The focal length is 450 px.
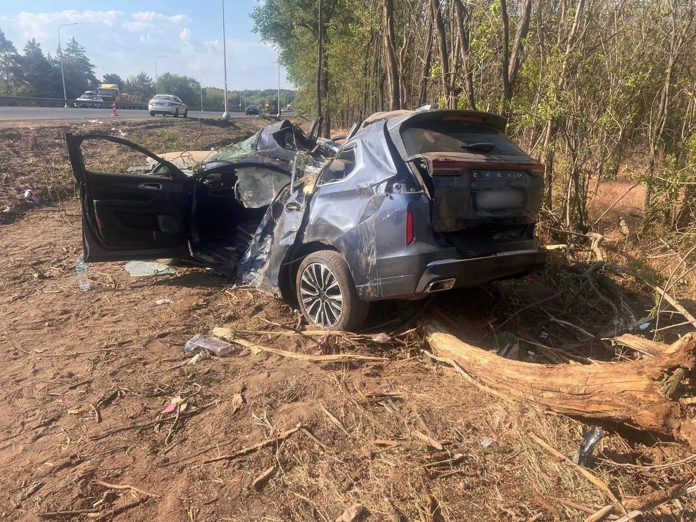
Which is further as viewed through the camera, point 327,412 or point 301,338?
point 301,338

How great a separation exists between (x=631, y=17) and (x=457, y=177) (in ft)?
23.0

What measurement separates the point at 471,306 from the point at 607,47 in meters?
5.52

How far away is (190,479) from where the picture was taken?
2439 millimetres

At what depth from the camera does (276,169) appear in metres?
5.96

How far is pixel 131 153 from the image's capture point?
13945mm

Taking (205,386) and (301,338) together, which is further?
(301,338)

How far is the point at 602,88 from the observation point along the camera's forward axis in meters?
6.43

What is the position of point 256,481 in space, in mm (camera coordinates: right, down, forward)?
(-484, 1172, 2412)

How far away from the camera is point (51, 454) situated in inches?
104

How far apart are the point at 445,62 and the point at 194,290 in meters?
4.97

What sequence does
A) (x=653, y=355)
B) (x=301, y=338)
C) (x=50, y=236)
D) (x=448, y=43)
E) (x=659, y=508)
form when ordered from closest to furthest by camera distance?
(x=659, y=508)
(x=653, y=355)
(x=301, y=338)
(x=50, y=236)
(x=448, y=43)

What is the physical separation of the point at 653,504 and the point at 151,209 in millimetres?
5553

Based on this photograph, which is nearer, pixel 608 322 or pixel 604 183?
pixel 608 322

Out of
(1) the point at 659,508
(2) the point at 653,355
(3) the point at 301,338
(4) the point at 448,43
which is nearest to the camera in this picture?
(1) the point at 659,508

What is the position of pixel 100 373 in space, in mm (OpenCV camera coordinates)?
(-1942, 884, 3559)

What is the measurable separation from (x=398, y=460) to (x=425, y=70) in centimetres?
887

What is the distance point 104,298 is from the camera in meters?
5.24

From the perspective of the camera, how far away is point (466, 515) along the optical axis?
2.20 metres

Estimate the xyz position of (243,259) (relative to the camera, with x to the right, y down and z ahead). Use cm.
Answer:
(-126, -2, 550)

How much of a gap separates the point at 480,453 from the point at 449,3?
26.4 ft

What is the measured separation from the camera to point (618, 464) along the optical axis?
96.7 inches

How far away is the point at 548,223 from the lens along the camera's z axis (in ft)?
22.0
